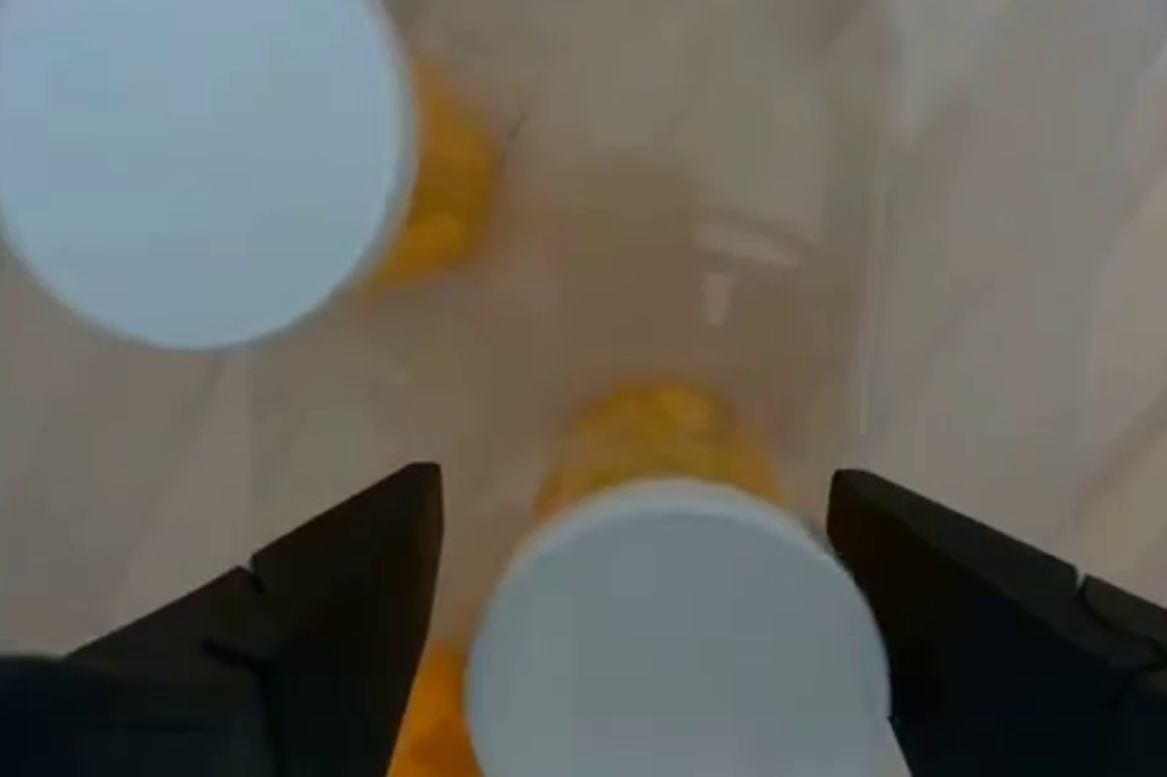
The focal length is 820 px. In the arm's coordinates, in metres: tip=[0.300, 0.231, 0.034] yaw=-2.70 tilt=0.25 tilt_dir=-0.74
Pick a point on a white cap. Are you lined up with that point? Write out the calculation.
White cap: pixel (187, 112)
Spot straight below the gripper: (653, 513)
Error right in the picture ≈ -0.043 m
Error up in the picture ≈ 0.047 m
Picture right, in the arm's axes = (cos(yaw), sin(yaw)) = (cos(-2.70), sin(-2.70)) = (-0.904, -0.427)
Picture up, in the arm's axes = (-sin(yaw), cos(yaw)) = (0.427, -0.904)
Move = error right × picture right + error up × picture up = -0.043 × (-0.904, -0.427) + 0.047 × (0.427, -0.904) = (0.059, -0.024) m
Goal = tip + move = (0.300, 0.231) + (0.059, -0.024) = (0.359, 0.207) m
Distance to move = √(0.059² + (-0.024)²) = 0.064 m
Lined up (within 0.02 m)? 0.064 ≥ 0.02, so no
